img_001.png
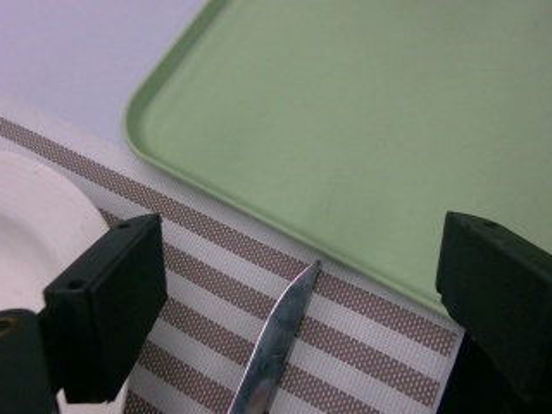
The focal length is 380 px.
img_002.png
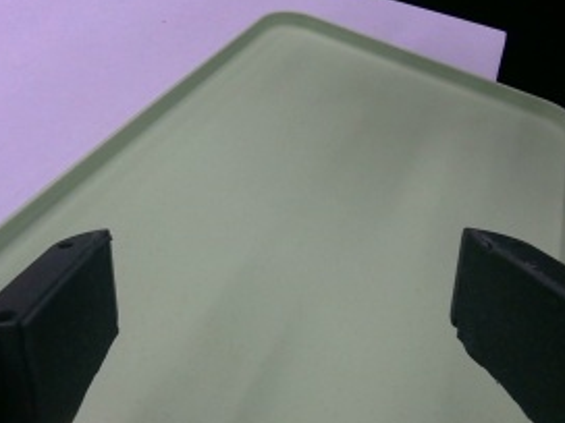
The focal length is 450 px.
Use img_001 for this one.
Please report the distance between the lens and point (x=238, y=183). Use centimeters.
21.2
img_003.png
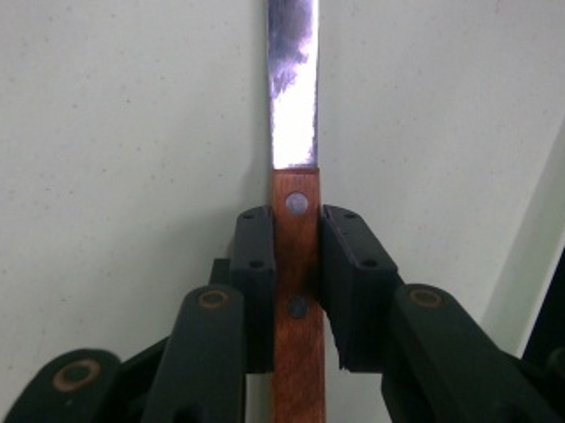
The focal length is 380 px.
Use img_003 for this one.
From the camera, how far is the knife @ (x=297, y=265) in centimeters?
9.4
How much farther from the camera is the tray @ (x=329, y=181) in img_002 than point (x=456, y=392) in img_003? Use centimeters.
24.0
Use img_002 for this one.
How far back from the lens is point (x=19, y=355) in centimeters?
6.0
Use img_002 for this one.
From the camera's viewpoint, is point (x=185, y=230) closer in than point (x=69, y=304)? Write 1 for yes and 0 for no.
0
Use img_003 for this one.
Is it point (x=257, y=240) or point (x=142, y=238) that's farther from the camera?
point (x=142, y=238)
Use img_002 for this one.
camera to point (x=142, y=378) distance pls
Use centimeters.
18.8
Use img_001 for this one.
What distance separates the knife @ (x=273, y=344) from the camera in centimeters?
17.3
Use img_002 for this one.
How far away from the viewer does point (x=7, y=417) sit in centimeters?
6.2
